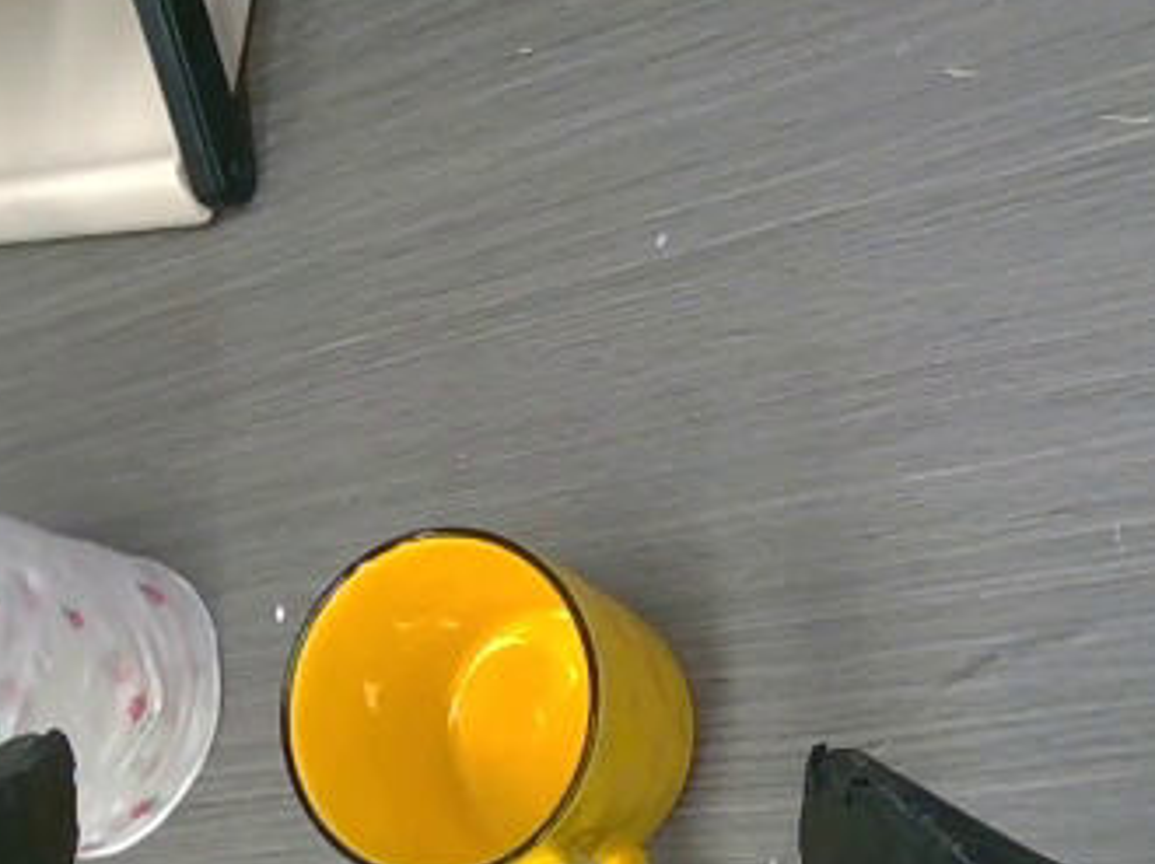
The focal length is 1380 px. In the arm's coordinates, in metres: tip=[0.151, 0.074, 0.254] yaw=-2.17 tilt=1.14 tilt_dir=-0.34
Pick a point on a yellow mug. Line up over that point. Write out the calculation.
Yellow mug: at (491, 718)
Going straight down, the gripper lands at: (892, 855)
Error right in the image ≈ -0.110 m
Error up in the image ≈ 0.041 m
Image right, in the arm's axes = (cos(yaw), sin(yaw)) = (cos(-2.17), sin(-2.17)) = (-0.564, -0.826)
Image up, in the arm's axes = (-sin(yaw), cos(yaw)) = (0.826, -0.564)
Move = error right × image right + error up × image up = -0.110 × (-0.564, -0.826) + 0.041 × (0.826, -0.564) = (0.096, 0.068) m
Goal = tip + move = (0.151, 0.074) + (0.096, 0.068) = (0.247, 0.142) m
Length of the move = √(0.096² + 0.068²) = 0.118 m
Lined up already (within 0.02 m)? 0.118 ≥ 0.02, so no
